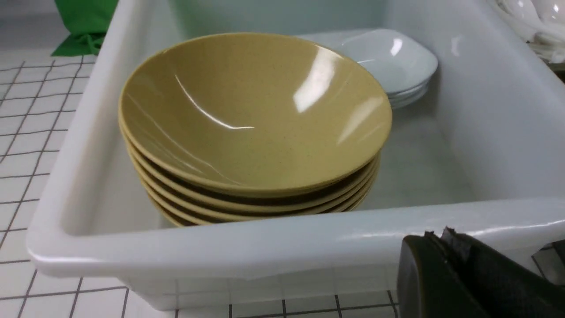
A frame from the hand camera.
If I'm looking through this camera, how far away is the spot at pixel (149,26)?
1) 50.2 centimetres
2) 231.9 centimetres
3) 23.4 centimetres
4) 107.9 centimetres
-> 1
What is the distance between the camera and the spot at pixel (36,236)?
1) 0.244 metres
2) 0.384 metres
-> 1
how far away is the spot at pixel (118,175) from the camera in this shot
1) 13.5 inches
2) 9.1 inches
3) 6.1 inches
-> 1
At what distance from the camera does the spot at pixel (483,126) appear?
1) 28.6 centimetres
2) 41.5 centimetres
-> 2
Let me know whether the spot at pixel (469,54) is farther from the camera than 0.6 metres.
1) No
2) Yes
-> 1
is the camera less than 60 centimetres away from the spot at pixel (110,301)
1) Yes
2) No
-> 1
